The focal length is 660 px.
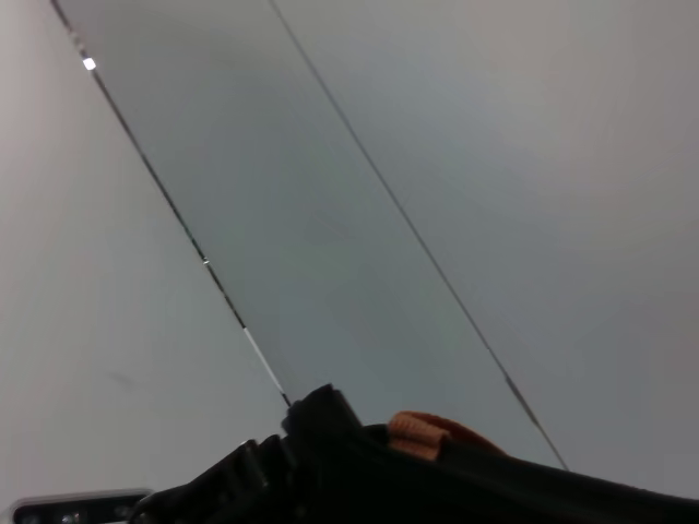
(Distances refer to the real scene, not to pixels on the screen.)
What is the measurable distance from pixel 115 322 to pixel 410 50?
54.3 cm

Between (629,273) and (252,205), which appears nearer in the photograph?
(629,273)

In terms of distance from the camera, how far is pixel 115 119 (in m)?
0.961

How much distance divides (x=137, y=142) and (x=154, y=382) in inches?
13.60

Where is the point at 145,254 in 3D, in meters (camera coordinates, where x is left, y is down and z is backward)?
(0.287, -0.012, -0.904)

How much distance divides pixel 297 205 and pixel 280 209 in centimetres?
3.4

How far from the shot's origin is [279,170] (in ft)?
2.358

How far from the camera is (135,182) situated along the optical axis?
36.86 inches

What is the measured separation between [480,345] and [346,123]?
0.236 metres

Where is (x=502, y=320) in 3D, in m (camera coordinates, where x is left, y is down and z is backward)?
(-0.123, 0.048, -0.558)

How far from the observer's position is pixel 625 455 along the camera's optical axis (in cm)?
51.6

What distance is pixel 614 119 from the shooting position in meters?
0.420

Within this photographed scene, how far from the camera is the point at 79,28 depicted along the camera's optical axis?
95.3 centimetres

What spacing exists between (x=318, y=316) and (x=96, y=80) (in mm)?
508

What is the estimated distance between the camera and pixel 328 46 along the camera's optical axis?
59.0 centimetres

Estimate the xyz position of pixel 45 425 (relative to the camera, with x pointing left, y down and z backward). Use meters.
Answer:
(0.364, 0.189, -0.781)

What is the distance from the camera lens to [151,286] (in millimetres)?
891

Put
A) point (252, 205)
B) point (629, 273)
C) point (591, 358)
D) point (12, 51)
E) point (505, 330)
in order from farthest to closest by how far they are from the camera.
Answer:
point (12, 51)
point (252, 205)
point (505, 330)
point (591, 358)
point (629, 273)

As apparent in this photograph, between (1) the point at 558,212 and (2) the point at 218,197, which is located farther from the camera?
(2) the point at 218,197

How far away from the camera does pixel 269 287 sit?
2.729 feet

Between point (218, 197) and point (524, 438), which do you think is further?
point (218, 197)

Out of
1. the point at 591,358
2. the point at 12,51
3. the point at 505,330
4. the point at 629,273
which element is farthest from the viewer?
the point at 12,51

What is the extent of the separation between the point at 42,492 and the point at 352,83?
22.48 inches
